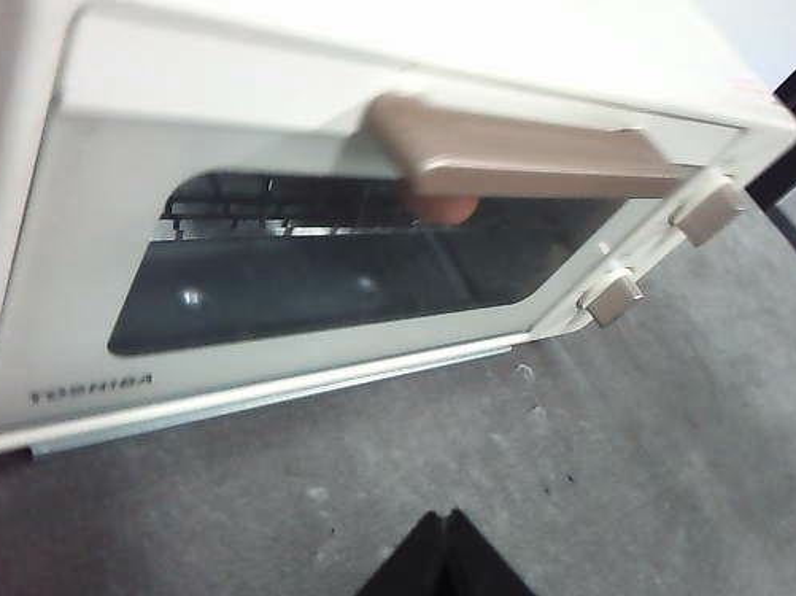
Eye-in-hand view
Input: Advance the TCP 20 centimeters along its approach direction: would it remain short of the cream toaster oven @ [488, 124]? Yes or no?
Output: No.
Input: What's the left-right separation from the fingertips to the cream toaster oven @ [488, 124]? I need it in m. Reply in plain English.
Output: The off-center distance of the cream toaster oven @ [488, 124] from the gripper centerline is 0.011 meters to the right.
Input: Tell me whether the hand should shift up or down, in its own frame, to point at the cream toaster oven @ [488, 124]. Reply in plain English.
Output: To aim directly at the cream toaster oven @ [488, 124], the end effector must shift, in its own frame, up.
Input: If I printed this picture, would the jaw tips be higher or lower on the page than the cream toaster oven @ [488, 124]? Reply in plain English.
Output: In the picture, the jaw tips appear lower than the cream toaster oven @ [488, 124].
